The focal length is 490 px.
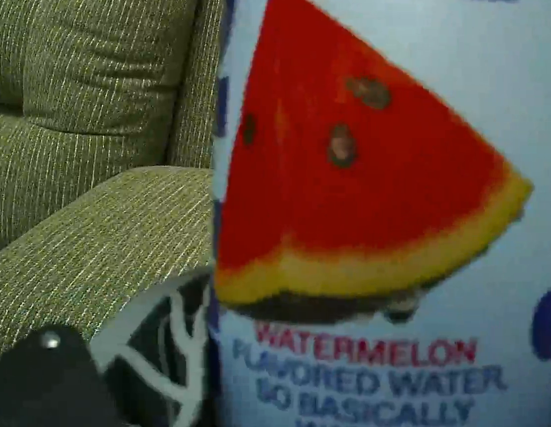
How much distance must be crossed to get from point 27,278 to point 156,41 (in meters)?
0.36

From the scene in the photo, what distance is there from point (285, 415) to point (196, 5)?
0.69 m

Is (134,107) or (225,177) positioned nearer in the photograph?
(225,177)

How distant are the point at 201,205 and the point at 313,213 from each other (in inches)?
17.48

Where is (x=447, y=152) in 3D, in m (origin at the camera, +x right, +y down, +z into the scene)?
(0.022, -0.007, 0.059)

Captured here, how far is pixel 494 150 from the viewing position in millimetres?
59

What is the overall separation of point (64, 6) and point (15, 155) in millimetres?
194

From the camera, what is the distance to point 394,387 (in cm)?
6.4

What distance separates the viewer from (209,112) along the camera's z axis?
0.70 m

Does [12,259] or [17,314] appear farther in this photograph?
[12,259]

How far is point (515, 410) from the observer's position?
0.07 meters

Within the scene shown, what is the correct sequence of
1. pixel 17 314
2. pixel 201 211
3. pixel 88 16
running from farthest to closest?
pixel 88 16 > pixel 201 211 > pixel 17 314

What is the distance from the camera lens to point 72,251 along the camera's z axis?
41.4 centimetres

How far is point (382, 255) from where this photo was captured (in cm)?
6.3

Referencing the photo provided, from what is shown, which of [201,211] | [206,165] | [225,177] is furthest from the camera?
[206,165]

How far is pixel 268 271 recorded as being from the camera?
0.07 metres

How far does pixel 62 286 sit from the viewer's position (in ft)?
1.23

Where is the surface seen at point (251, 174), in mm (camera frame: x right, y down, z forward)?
(-4, -5, 72)

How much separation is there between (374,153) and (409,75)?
0.01 m

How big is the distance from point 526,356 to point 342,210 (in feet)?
0.11

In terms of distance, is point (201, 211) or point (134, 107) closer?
point (201, 211)

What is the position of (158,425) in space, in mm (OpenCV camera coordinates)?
(-18, 32, 78)

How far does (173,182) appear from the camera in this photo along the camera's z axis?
21.73 inches
